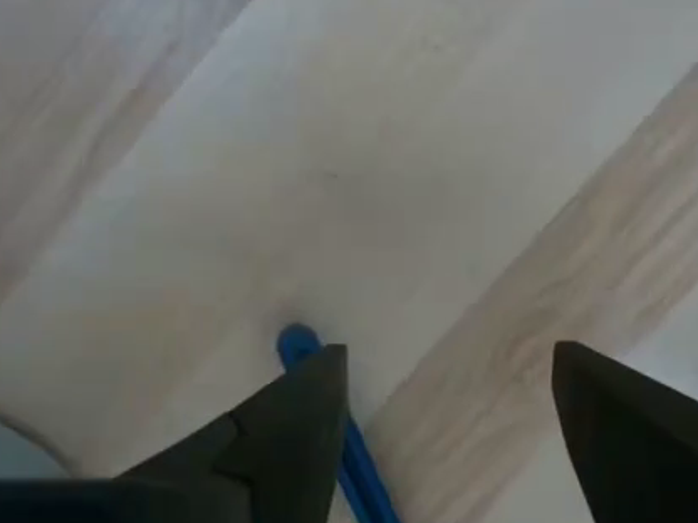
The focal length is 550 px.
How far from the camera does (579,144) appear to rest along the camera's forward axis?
13.5 cm

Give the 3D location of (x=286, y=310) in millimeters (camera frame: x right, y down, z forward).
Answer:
(-15, 12, 139)

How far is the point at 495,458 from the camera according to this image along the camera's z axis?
15.5 centimetres

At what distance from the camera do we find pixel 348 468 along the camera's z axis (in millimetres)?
145

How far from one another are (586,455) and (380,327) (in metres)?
0.065

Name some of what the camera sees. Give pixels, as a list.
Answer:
- blue razor [353,448]

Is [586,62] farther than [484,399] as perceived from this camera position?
No

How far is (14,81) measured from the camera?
0.402 feet

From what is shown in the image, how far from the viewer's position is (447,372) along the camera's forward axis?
0.147 metres

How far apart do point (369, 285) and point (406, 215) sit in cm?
2.0

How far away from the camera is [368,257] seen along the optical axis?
5.42 inches

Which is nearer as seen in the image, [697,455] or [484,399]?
[697,455]

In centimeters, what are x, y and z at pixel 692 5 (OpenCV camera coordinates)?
(8.7, -6.5, 12.9)

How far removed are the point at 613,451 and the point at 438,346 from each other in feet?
0.226

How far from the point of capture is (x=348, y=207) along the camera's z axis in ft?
0.441

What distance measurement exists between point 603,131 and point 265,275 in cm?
9.4

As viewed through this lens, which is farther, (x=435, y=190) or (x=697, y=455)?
(x=435, y=190)

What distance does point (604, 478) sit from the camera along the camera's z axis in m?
0.081
